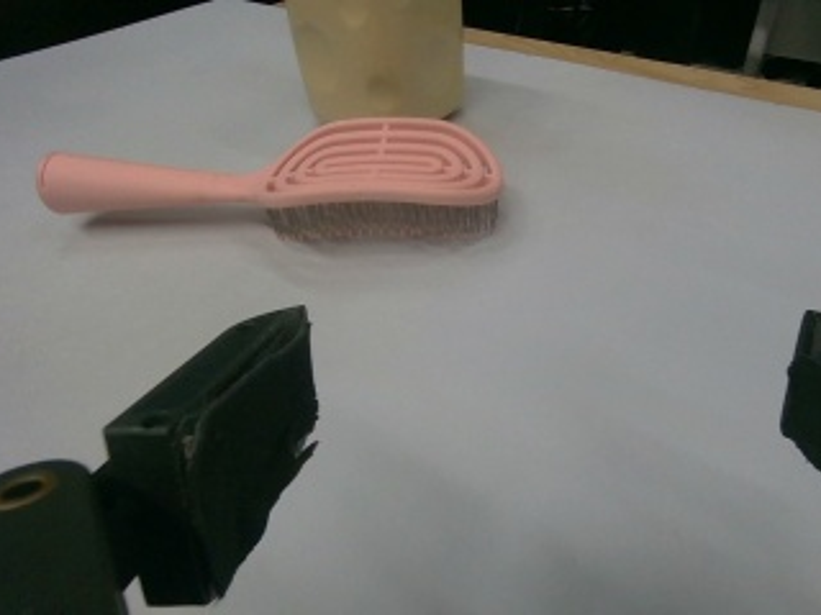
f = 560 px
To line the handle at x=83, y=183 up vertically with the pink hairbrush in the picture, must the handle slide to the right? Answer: Yes
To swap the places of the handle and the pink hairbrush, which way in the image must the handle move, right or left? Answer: Right
